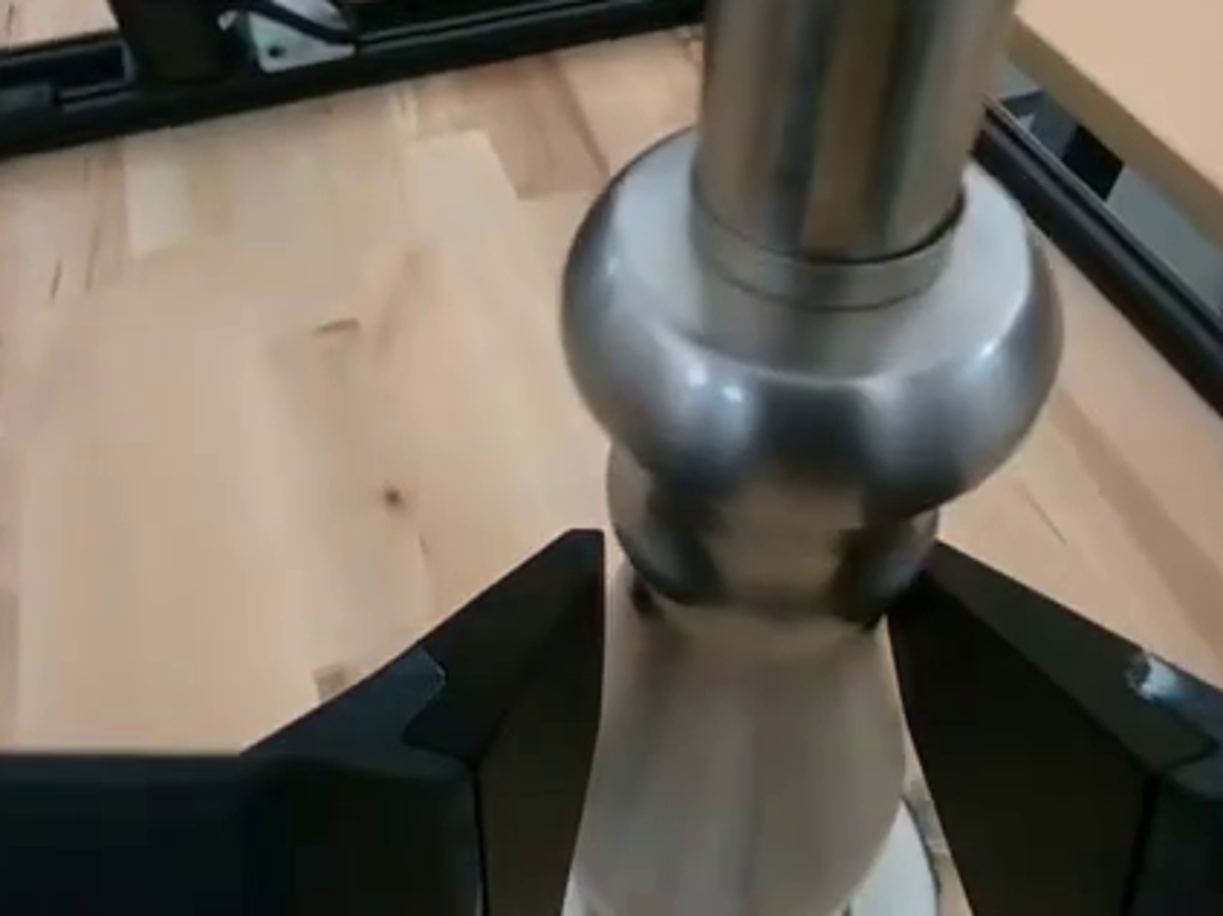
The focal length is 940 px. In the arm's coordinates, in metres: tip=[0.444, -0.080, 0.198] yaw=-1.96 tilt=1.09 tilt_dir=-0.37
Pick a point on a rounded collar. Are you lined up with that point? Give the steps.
Rounded collar: pixel (808, 336)
Going straight down, the gripper lands: below the picture
Gap right in the picture ≈ 0.001 m
Gap up in the picture ≈ -0.014 m (measured in the arm's xy plane; from this camera angle, the point appears above the landing spot)
Picture right, in the arm's axes = (cos(yaw), sin(yaw)) = (cos(-1.96), sin(-1.96)) = (-0.379, -0.925)
Picture up, in the arm's axes = (-sin(yaw), cos(yaw)) = (0.925, -0.379)
Move = gap right × picture right + gap up × picture up = 0.001 × (-0.379, -0.925) + (-0.014) × (0.925, -0.379) = (-0.013, 0.004) m
Goal = tip + move = (0.444, -0.080) + (-0.013, 0.004) = (0.431, -0.076) m
Distance to move = √((-0.013)² + 0.004²) = 0.014 m
Lined up (within 0.02 m)? 0.014 < 0.02, so yes
